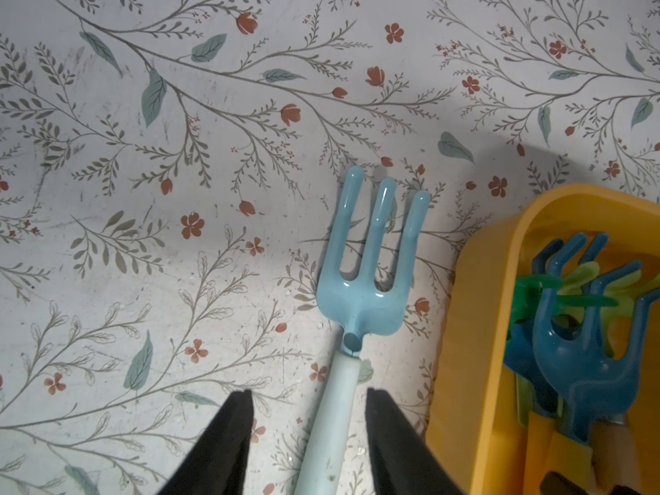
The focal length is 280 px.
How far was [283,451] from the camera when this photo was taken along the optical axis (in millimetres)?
183

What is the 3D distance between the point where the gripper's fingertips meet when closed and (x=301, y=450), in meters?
0.119

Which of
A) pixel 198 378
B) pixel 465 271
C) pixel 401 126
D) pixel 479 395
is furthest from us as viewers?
pixel 401 126

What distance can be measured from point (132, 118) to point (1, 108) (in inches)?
3.28

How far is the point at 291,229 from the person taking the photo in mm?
199

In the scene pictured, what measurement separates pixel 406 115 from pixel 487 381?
0.588 feet

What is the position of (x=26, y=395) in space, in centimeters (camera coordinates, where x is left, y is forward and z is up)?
(18.9, 15.5, -8.6)

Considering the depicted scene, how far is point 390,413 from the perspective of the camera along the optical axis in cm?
8.2

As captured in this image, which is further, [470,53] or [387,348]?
[470,53]

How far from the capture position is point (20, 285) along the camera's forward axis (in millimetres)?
160

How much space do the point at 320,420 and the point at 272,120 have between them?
0.644ft

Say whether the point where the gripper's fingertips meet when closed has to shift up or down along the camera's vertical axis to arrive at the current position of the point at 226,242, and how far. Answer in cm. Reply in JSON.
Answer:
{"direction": "up", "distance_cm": 5.4}

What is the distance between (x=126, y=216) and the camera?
0.580ft

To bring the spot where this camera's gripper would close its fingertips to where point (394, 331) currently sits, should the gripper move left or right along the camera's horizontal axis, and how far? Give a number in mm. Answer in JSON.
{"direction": "right", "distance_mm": 51}

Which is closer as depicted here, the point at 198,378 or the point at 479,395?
the point at 479,395

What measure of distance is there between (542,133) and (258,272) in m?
0.254

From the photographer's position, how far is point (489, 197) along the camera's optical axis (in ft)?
0.759

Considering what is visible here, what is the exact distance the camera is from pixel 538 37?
255 mm

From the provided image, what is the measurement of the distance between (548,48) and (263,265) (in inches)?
11.70

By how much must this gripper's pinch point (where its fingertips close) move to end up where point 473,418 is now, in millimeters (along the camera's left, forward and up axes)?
(-84, 59, -34)

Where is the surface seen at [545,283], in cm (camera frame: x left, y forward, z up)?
(-13.9, 19.4, -2.2)

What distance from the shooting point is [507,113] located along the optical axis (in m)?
0.242

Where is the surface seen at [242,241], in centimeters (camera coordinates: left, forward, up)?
(6.2, 19.1, 0.4)

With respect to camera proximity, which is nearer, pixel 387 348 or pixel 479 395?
pixel 479 395

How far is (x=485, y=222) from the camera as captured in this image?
0.752 ft

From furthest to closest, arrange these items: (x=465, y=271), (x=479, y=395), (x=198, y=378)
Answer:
1. (x=465, y=271)
2. (x=198, y=378)
3. (x=479, y=395)
